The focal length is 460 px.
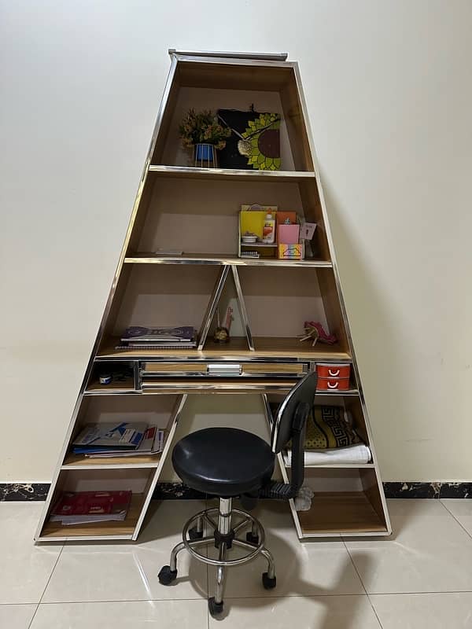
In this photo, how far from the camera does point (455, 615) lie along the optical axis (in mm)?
1718

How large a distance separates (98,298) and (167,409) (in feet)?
2.11

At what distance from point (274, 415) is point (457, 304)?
107 centimetres

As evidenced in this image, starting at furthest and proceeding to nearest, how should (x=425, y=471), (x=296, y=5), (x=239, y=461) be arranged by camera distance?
(x=425, y=471) → (x=296, y=5) → (x=239, y=461)

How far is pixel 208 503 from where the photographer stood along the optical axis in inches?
91.2

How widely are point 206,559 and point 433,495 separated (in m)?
1.39

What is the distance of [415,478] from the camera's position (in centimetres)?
242

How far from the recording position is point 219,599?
5.46 feet

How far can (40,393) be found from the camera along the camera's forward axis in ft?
7.24

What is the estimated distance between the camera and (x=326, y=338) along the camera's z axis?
212 centimetres

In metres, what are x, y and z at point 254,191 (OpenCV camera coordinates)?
(0.09, -0.57, 2.13)

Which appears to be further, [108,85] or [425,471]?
[425,471]

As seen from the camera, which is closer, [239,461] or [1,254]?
[239,461]

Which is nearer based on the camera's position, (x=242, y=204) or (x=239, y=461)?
(x=239, y=461)

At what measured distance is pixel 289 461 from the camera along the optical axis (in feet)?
6.53

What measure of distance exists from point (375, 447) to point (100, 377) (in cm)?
143

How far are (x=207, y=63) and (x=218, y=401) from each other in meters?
1.49

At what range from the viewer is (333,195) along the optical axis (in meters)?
2.12

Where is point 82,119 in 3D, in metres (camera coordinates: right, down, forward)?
(-0.68, -0.86, 2.01)

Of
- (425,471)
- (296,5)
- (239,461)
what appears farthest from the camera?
(425,471)

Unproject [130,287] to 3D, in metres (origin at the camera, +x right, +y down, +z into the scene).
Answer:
(-0.50, -0.13, 2.15)

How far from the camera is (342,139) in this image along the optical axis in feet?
6.84

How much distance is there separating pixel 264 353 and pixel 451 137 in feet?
4.36
